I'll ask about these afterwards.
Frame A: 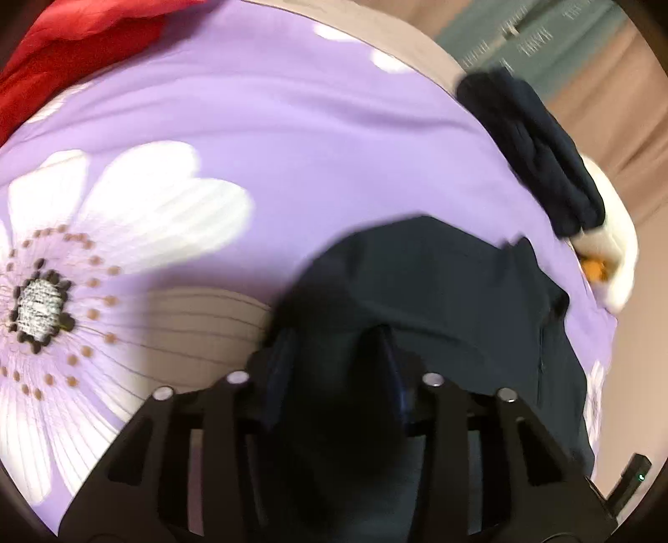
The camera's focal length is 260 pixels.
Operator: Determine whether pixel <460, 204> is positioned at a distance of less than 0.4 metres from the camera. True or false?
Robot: true
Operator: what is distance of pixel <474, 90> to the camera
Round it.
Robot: Depth: 0.28 metres.
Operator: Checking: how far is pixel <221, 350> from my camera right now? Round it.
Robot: Estimated at 0.10 metres.
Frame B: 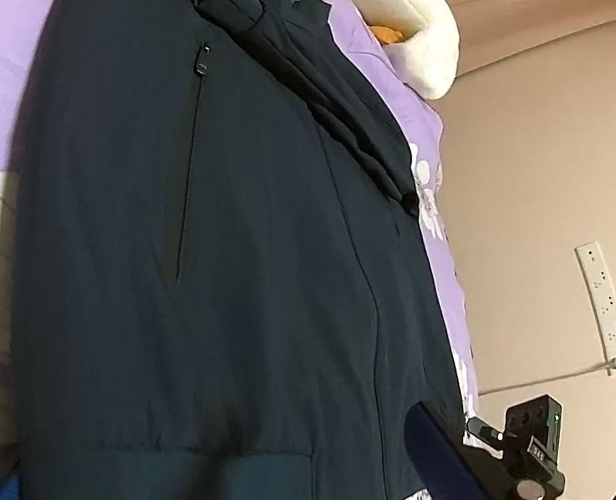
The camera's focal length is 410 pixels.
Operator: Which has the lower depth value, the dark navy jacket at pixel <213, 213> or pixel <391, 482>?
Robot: That's the dark navy jacket at pixel <213, 213>.
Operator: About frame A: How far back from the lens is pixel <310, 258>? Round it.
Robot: Depth: 0.15 metres.
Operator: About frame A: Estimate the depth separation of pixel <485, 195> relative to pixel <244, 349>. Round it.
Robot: Approximately 0.16 metres.
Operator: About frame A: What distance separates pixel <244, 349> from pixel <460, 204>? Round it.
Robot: I get 0.25 metres.
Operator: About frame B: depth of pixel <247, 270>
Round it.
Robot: I'd say 0.18 metres.
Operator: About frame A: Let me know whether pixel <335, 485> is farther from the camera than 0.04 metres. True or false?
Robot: true
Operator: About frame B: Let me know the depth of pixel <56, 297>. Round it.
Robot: 0.09 metres or so.
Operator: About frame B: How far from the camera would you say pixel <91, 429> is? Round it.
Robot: 0.09 metres from the camera.
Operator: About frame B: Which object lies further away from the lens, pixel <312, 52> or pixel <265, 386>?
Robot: Farther: pixel <312, 52>
